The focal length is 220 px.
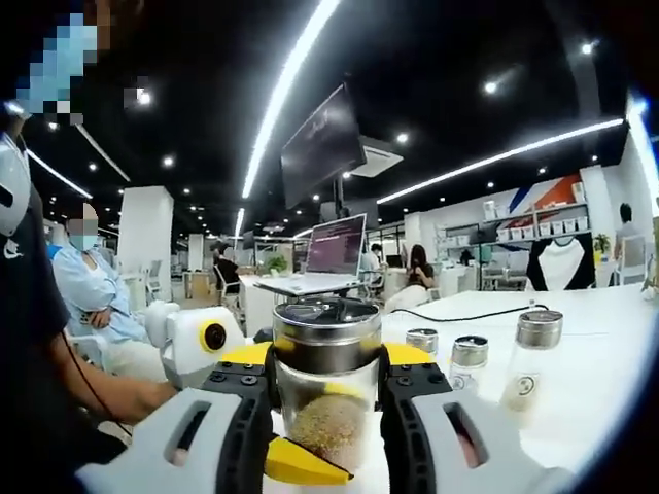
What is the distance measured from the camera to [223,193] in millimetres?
4771

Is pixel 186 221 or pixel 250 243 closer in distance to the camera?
pixel 250 243

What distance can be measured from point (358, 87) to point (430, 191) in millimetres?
3692

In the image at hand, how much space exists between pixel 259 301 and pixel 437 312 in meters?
1.661

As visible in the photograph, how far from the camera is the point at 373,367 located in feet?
0.288

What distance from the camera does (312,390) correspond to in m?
0.079

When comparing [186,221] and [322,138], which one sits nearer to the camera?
[322,138]

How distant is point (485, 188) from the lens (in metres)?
4.152

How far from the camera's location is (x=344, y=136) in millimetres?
666

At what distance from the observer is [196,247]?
561.5cm

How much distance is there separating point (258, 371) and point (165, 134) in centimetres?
369.2

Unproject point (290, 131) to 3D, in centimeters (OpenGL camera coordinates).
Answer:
(-54.3, 170.4, -284.7)

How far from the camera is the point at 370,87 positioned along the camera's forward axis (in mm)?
2006

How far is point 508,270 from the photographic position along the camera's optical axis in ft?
9.538

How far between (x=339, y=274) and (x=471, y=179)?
16.602ft

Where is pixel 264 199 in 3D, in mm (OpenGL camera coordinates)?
(-1639, 1231, -5340)

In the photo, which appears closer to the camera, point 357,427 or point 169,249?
point 357,427

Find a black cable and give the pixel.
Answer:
(472,318)
